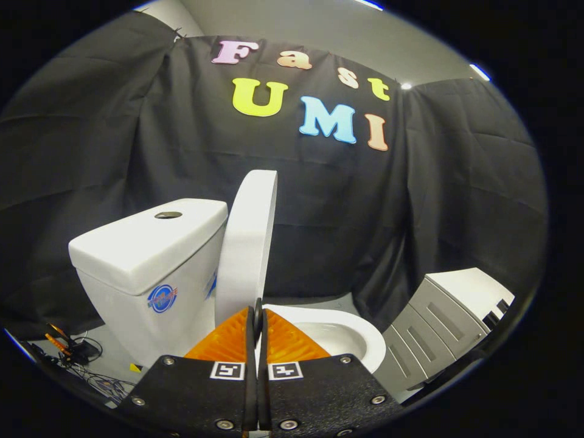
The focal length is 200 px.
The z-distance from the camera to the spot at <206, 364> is 59 mm.
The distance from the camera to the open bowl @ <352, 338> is 424 mm.
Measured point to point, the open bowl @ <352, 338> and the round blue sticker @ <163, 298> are 482 mm apart.
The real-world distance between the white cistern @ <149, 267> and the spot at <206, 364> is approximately 126 mm.
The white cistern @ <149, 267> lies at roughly 141 mm from the camera.
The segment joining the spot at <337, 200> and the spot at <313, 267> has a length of 494 mm.
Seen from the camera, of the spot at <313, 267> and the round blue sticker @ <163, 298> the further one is the spot at <313, 267>.
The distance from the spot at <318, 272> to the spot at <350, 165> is 794 mm.
